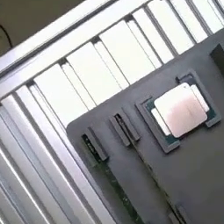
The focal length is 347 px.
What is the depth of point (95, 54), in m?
0.35
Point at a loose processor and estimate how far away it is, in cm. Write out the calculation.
Pixel: (180, 111)
Edge pixels: (158, 124), (202, 97)
Apparent span = sqrt((202 - 158)^2 + (124 - 97)^2) = 52 px
True span ≈ 4.8 cm
Distance from the camera = focal length * true span / apparent span = 347 * 4.8 / 52 = 32.0 cm
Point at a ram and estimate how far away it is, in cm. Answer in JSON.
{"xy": [128, 199], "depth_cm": 34.1}
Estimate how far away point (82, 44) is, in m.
0.35
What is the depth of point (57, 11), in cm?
113.1
